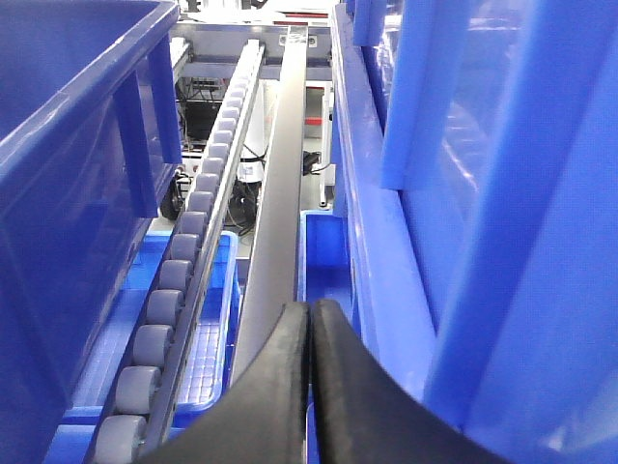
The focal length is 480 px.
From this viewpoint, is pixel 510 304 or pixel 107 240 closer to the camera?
pixel 510 304

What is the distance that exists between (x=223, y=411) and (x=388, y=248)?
0.115 meters

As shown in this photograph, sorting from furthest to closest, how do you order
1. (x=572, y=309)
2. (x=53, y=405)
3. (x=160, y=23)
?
(x=160, y=23) > (x=53, y=405) > (x=572, y=309)

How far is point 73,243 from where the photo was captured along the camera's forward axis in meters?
0.287

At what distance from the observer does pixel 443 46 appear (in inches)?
6.17

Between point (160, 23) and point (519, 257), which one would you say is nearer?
point (519, 257)

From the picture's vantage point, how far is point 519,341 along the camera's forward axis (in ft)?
0.293

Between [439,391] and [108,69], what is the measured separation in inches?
10.95

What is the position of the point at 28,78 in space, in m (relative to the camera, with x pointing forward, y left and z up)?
(0.493, 0.287, 0.140)

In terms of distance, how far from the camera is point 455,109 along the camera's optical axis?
5.93 inches

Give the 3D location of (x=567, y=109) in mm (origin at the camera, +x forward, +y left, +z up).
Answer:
(72, -39, 16)

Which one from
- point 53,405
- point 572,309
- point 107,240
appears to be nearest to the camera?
point 572,309

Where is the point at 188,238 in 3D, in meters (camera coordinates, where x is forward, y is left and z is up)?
(0.429, 0.108, -0.020)

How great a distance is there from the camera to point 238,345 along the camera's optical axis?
0.317 m

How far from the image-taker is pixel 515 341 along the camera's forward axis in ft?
0.297

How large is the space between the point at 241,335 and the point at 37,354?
12.1 cm

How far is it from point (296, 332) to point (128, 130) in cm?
31.3

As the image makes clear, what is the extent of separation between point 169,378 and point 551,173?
310mm

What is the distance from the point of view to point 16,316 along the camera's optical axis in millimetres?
229

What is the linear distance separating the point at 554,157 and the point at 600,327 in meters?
0.026

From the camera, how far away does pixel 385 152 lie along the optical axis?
0.661ft

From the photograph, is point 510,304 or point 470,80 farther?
point 470,80

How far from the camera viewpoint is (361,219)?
0.195 meters
